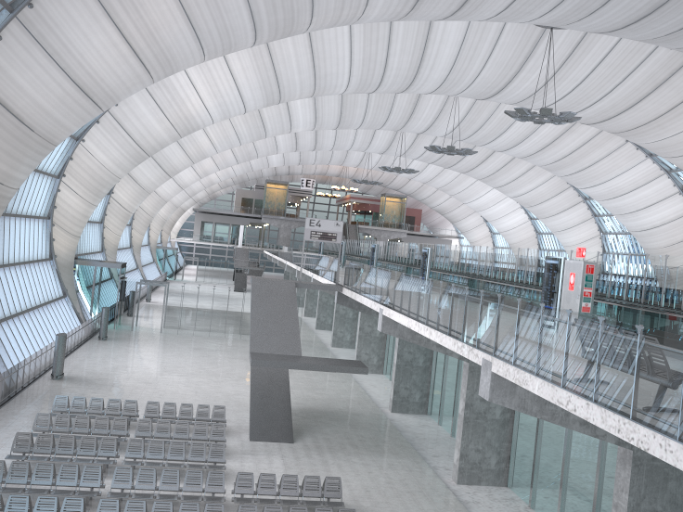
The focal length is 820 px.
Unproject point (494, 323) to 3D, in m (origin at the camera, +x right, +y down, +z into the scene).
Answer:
(2.61, 1.15, 13.95)

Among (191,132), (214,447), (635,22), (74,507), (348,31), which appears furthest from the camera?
(191,132)

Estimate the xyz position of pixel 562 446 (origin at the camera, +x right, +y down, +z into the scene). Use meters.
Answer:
(5.68, 4.90, 20.95)

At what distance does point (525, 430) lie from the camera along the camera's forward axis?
927 inches

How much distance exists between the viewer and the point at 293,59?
44403mm

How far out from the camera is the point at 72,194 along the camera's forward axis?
4548cm

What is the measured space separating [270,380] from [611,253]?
13.5 metres

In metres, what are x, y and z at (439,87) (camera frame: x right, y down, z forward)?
(6.01, -10.33, 50.09)

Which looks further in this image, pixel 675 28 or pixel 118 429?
pixel 675 28

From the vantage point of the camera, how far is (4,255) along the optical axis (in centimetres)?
3705

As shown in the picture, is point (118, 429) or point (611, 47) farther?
point (611, 47)

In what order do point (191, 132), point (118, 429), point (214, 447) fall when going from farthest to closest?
point (191, 132) → point (118, 429) → point (214, 447)

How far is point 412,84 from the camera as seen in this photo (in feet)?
162

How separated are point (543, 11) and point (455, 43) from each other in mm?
12184

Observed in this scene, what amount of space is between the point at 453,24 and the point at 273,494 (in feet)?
99.2

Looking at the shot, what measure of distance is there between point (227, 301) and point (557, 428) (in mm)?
33657

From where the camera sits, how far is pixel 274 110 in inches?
2478

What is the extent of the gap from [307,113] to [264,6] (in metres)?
36.2

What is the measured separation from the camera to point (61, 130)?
96.6ft

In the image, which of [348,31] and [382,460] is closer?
[382,460]

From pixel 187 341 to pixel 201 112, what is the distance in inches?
529

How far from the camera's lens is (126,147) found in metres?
45.7

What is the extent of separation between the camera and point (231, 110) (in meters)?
47.9
